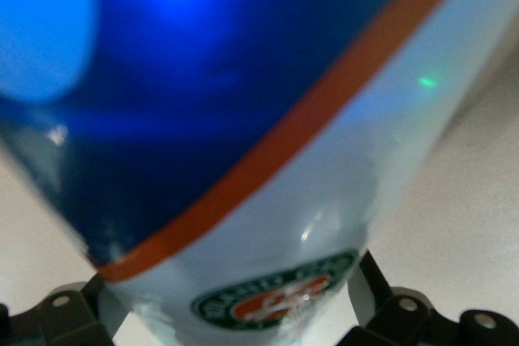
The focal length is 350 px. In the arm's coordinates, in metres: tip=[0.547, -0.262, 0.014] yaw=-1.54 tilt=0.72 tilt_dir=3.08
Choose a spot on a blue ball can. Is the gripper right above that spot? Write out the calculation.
Blue ball can: at (247, 93)
Spot straight below the gripper: (246, 265)
Gap right in the picture ≈ 0.003 m
Gap up in the picture ≈ 0.084 m
Picture right, in the arm's axes = (cos(yaw), sin(yaw)) = (cos(-1.54), sin(-1.54)) = (0.031, -1.000)
Picture up, in the arm's axes = (-sin(yaw), cos(yaw)) = (1.000, 0.031)
Move = gap right · picture right + gap up · picture up = 0.003 · (0.031, -1.000) + 0.084 · (1.000, 0.031) = (0.084, 0.000) m
New position = tip + move = (0.547, -0.262) + (0.084, 0.000) = (0.631, -0.262) m
Length of the move = √(0.084² + 0.000²) = 0.084 m
Lined up (within 0.02 m)? 0.084 ≥ 0.02, so no
